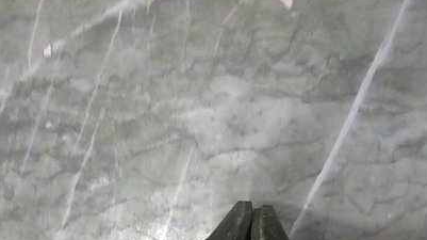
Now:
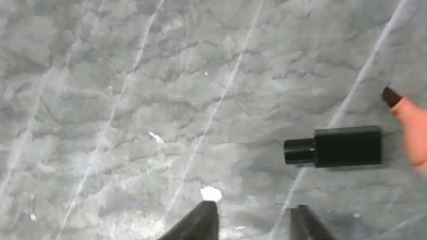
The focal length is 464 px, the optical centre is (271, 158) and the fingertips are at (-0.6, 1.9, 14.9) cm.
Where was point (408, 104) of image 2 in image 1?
out of view
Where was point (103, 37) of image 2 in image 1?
[28, 196]
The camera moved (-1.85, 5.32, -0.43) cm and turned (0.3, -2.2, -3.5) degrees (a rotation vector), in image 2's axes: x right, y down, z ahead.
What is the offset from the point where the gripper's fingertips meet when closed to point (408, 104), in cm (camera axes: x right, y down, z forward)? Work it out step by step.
Same point in image 1: out of view, so can't triangulate
Estimated depth ≈ 15.3 cm
Right of the camera = (x - centre x) · depth / focal length = (408 - 271) · 15.3 / 464 = 4.5 cm
Down from the camera = (y - centre y) · depth / focal length = (104 - 158) · 15.3 / 464 = -1.8 cm
Offset = (right, down, depth) - fingertips = (4.5, -1.8, 15.3) - (-0.6, 1.9, 14.9) = (5.1, -3.7, 0.4) cm
Between the fingers? no
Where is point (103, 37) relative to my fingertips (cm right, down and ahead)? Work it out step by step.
Same point in image 1: (28, 196)
Lens distortion: small
Corrected for the turn = (28, 196) rotated by (-0.3, 2.2, 3.5) degrees = (48, 184)
Parallax in y = 184 - 37 = 147 px
Pixels from centre = 184 - 158 = 26 px
Depth = (focal length · move down - pixels from centre · move ahead) / parallax = (464 · 5.32 - 26 · (-0.43)) / 147 = (2468.48 - (-11.18)) / 147 = 2479.66 / 147 = 16.9 cm
Right of the camera = (x - centre x) · depth / focal length = (103 - 271) · 16.9 / 464 = -6.1 cm
Down from the camera = (y - centre y) · depth / focal length = (37 - 158) · 16.9 / 464 = -4.4 cm
Offset = (right, down, depth) - fingertips = (-6.1, -4.4, 16.9) - (-0.6, 1.9, 14.9) = (-5.5, -6.3, 2.0) cm
Between the fingers? no
